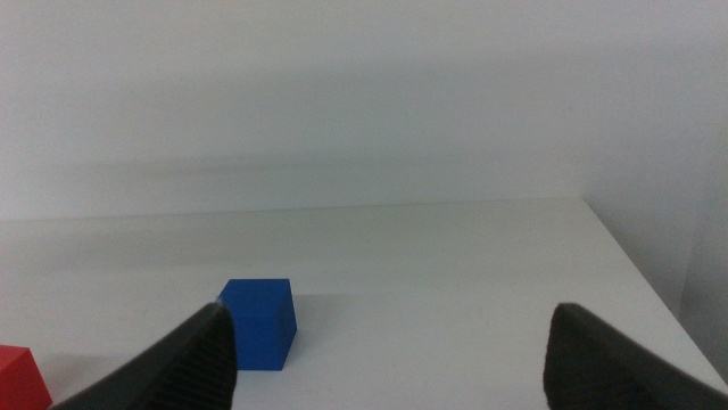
How far forward, along the gripper's axis, is the blue cube at [258, 322] from the tips of the jaws (m)? Number only.
0.220
the 3d offset from hand to the red cube at [21, 376] in hand frame
(in m)
left 0.235, then down 0.153, then forward 0.180
In the left-right direction, how far is the blue cube at [258, 322] from the fingers (m)?
left 0.082
